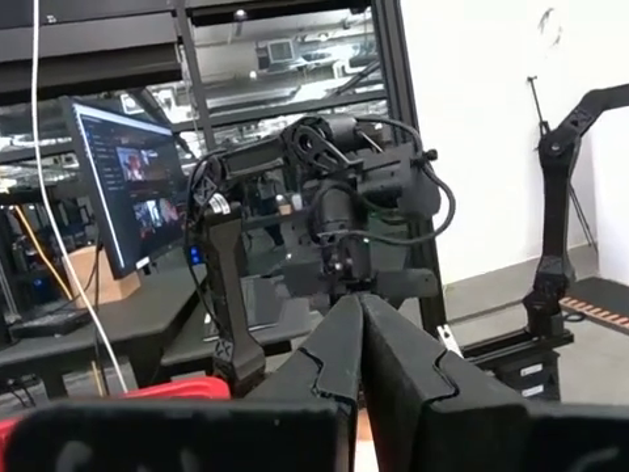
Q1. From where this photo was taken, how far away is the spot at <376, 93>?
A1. Roughly 3.539 m.

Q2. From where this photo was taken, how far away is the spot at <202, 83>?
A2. Roughly 3.183 m.

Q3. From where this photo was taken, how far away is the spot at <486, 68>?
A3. Roughly 3.190 m.

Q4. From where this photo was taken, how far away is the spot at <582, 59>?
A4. Roughly 2.876 m.

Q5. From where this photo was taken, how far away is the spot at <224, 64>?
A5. Roughly 3.334 m.

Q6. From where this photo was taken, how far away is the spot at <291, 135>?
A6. Roughly 0.510 m.

